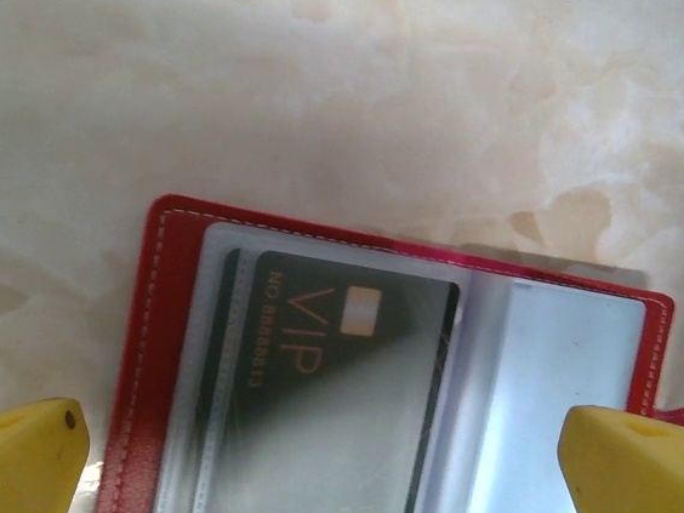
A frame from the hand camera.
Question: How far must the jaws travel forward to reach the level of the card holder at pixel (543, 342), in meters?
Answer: 0.038

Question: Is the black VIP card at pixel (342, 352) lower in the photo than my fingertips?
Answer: no

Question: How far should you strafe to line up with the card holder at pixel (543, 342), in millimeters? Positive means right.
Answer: 61

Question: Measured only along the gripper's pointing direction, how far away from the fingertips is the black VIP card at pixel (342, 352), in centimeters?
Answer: 1.9

